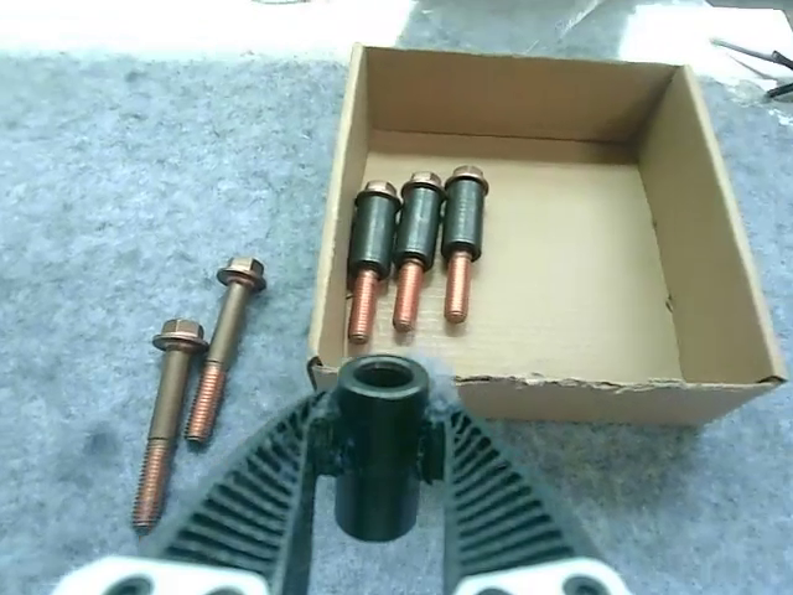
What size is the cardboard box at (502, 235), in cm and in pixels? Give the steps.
Real size ≈ 15.1 cm
Endpoints: (325, 225), (748, 251)
Apparent size = √((748 - 325)² + (251 - 225)²) = 424 px
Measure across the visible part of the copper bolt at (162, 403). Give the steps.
Real size ≈ 7.0 cm
Endpoints: (132, 514), (186, 320)
Apparent size = √((186 - 132)² + (514 - 320)²) = 201 px
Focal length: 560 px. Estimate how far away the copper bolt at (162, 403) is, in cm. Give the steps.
Distance from the camera = focal length · real size / apparent size = 560 · 7.0 / 201 = 19.5 cm
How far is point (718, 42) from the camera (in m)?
0.341
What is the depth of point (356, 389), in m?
0.108
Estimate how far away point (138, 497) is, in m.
0.194
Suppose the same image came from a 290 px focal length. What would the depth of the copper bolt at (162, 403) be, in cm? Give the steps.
Distance from the camera = focal length · real size / apparent size = 290 · 7.0 / 201 = 10.1 cm
